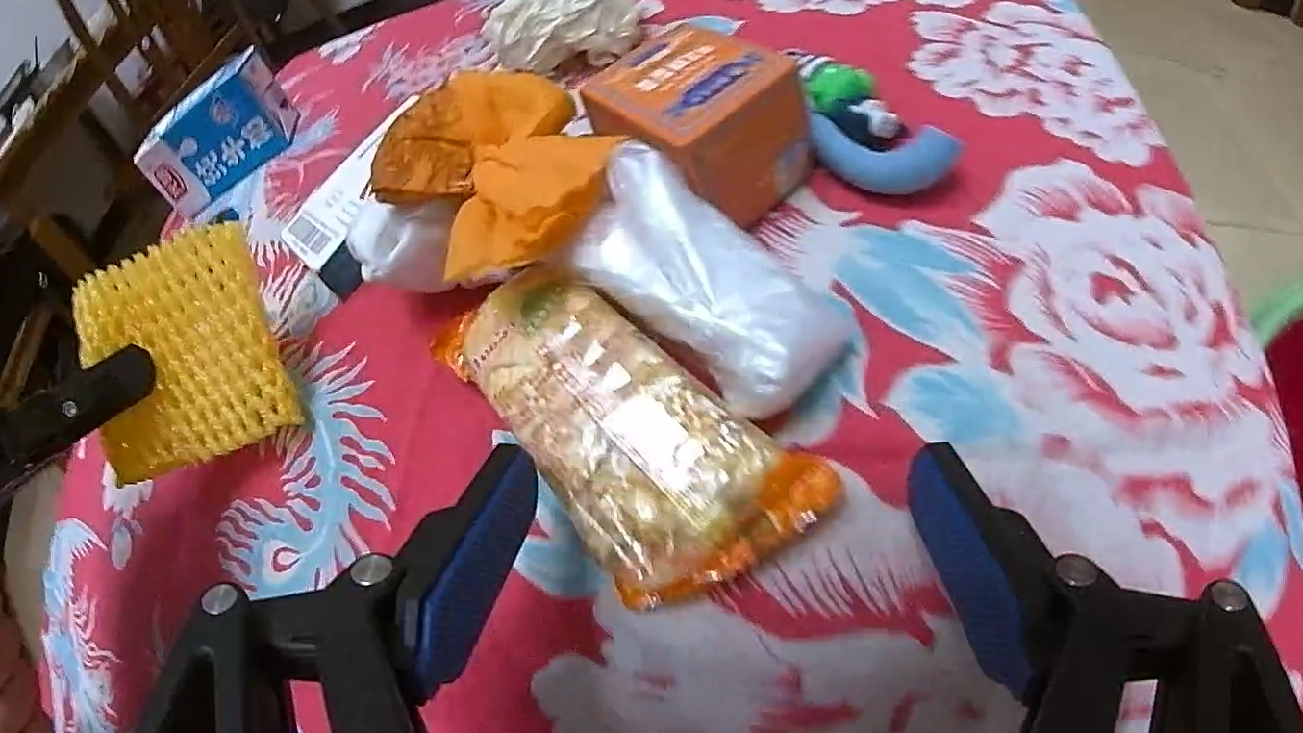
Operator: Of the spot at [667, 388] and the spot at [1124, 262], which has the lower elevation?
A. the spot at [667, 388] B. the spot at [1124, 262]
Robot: B.
